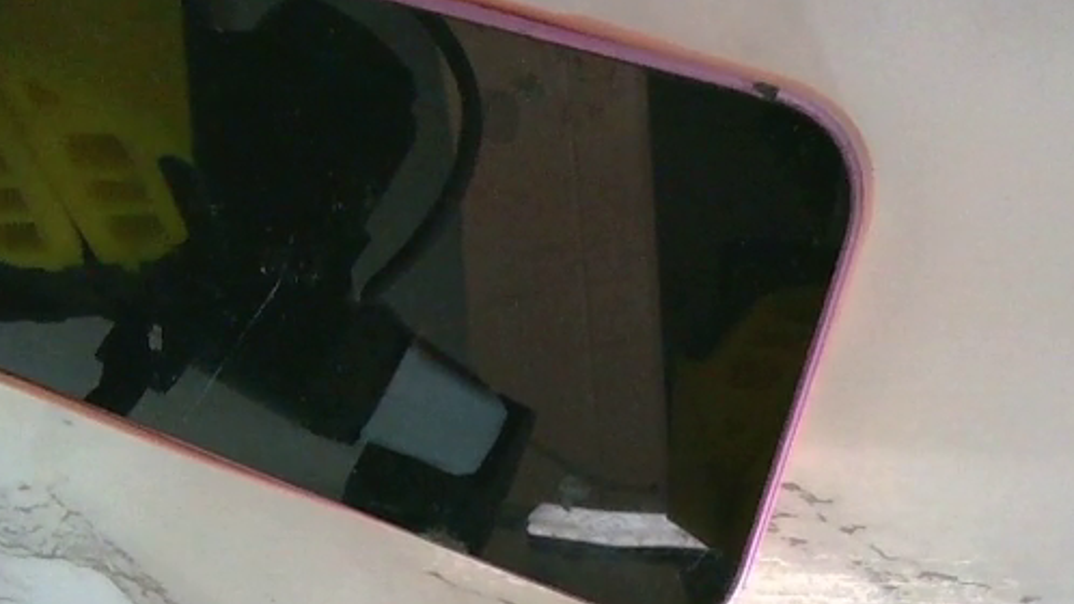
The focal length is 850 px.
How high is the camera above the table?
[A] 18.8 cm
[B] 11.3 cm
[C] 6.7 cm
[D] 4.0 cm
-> B
